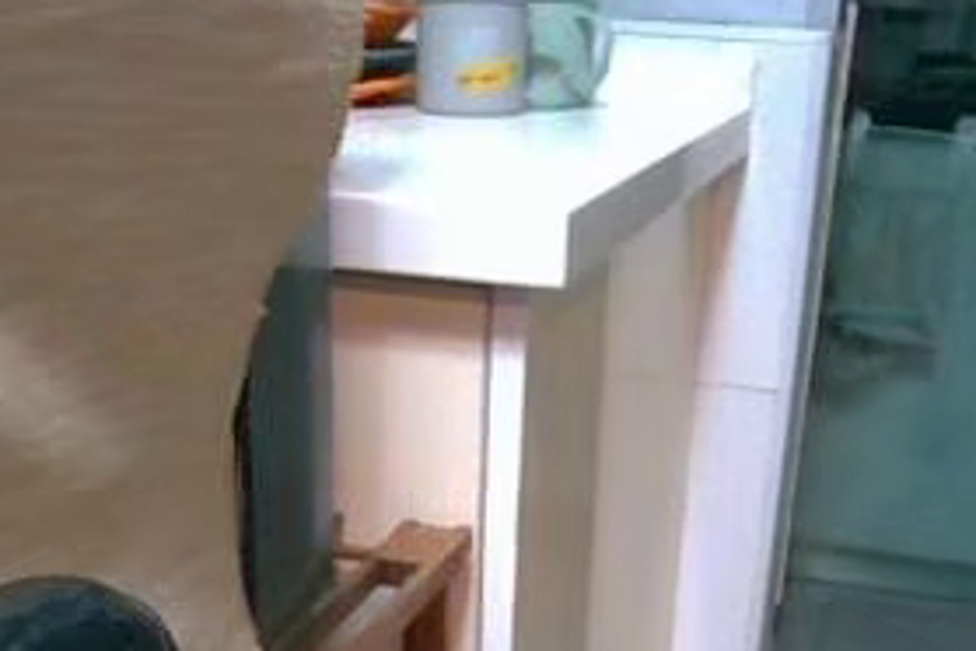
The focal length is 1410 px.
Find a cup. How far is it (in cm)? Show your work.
Location: (470, 36)
Edges: (418, 54), (526, 54)
Size in the image = 526 - 418 = 108 px
Real size ≈ 7.0 cm
Distance = focal length × real size / size in the image = 1410 × 7.0 / 108 = 91.4 cm
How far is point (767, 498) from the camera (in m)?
1.067
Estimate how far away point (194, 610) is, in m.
0.446
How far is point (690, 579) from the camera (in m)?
1.093
